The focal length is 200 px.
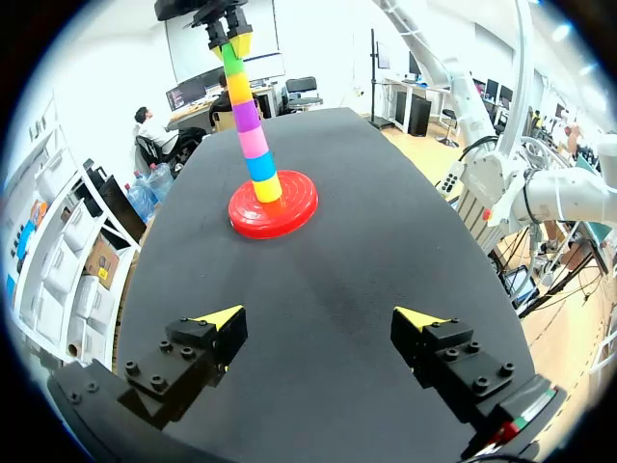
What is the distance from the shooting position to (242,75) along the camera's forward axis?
7.84 inches

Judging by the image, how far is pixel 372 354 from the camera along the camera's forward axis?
0.648 ft

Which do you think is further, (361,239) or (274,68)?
(274,68)

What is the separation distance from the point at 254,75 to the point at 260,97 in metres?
0.690

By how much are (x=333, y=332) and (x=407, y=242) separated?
0.175 metres

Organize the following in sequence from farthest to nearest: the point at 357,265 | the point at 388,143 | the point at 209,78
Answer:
the point at 209,78 → the point at 388,143 → the point at 357,265

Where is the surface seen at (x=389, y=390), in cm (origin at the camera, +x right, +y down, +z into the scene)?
(7.9, 17.0, 16.5)

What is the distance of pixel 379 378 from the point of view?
17.7cm

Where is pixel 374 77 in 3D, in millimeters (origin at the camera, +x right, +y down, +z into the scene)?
(652, -1829, 1759)

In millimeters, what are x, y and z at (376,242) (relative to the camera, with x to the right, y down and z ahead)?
(89, 10, 300)

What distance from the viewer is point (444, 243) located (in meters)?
0.285

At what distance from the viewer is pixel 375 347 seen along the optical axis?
0.664 feet

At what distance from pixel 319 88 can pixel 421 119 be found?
1.321 metres

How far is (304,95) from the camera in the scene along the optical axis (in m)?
2.012

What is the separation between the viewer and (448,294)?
0.230 m

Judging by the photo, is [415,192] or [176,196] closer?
[415,192]

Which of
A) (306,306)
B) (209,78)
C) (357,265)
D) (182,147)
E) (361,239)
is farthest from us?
(209,78)

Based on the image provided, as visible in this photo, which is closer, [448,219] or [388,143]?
[448,219]

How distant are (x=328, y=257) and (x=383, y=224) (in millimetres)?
110

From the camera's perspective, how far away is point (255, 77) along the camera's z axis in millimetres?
1768

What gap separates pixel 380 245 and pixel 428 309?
0.119 metres

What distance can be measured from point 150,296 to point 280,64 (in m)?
2.546

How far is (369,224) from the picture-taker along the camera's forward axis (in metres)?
0.326
